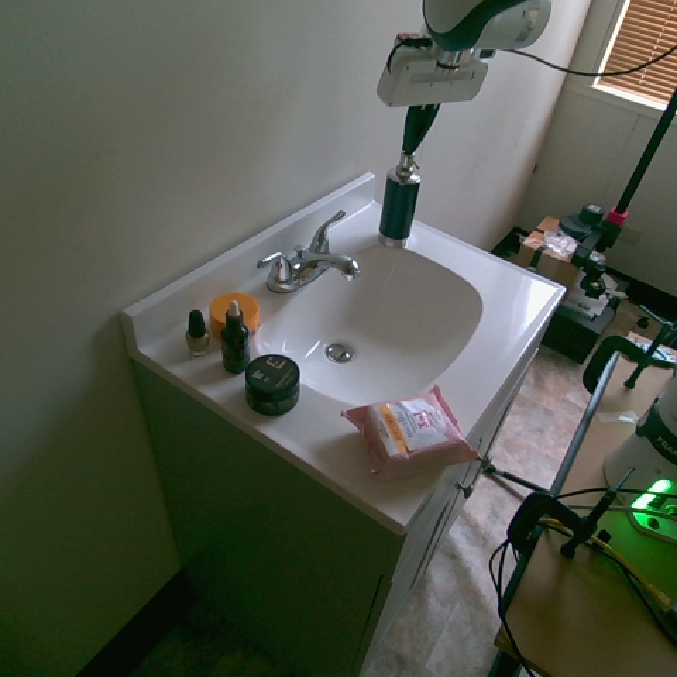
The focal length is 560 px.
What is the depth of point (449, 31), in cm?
68.4
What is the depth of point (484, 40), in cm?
70.3
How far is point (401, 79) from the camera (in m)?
0.824
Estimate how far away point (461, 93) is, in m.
0.925
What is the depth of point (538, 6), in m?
0.715
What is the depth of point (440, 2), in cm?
67.2
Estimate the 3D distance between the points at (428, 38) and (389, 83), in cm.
8.3
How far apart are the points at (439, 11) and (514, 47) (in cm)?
13.4
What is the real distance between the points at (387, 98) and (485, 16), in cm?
21.9
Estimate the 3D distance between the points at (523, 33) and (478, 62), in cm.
16.0
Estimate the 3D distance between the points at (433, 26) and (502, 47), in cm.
10.8
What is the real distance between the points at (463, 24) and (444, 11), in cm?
2.8
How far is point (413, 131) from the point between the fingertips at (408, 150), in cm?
4.8
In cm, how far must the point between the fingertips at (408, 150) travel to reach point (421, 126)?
5.5
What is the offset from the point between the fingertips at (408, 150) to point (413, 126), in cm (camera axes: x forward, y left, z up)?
-5.2, -0.6, 2.3
